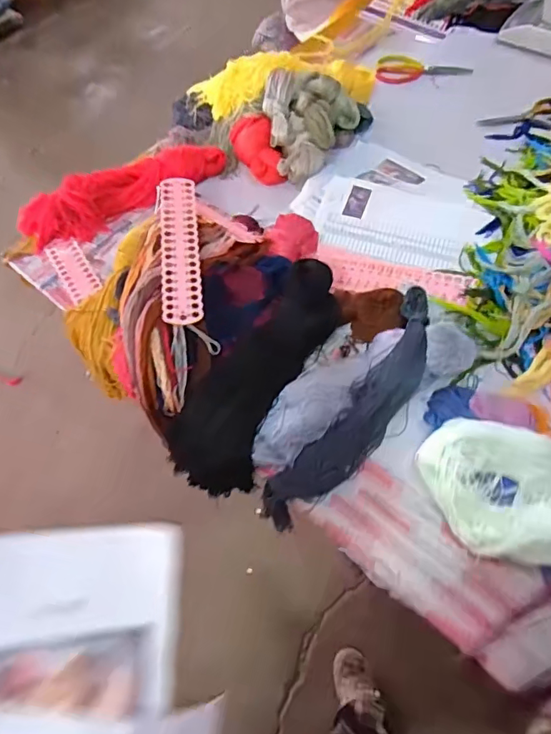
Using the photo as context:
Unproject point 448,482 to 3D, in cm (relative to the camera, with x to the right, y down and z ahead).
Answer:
(22.2, 14.8, 62.2)

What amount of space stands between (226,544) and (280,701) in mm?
339

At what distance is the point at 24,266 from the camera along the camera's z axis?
0.922m

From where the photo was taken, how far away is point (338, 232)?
853 millimetres

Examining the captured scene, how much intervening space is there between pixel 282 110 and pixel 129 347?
22.21 inches

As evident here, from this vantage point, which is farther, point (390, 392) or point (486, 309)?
point (486, 309)

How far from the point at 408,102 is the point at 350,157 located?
22.8 cm

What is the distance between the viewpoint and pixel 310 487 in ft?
2.223

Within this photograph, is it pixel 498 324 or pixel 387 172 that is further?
pixel 387 172

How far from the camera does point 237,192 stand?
3.156 feet

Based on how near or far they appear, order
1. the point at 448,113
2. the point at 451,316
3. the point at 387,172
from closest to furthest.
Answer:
the point at 451,316, the point at 387,172, the point at 448,113

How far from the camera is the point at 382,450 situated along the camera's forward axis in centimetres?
70.7

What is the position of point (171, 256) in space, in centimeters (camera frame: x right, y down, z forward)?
(-16.3, -17.3, 75.9)

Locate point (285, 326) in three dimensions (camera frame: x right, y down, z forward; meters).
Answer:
(0.015, -0.063, 0.744)

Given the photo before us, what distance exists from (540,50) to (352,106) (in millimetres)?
500

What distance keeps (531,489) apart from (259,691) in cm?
78.2

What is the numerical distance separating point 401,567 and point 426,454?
0.482ft

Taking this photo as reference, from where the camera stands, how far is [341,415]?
68.2 cm

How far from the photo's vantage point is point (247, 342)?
741mm

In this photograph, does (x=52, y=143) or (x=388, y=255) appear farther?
(x=52, y=143)

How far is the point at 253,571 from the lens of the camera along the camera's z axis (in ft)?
3.684

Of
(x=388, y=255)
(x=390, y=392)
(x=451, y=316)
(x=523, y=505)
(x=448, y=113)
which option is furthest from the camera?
(x=448, y=113)

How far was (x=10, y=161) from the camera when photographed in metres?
1.959
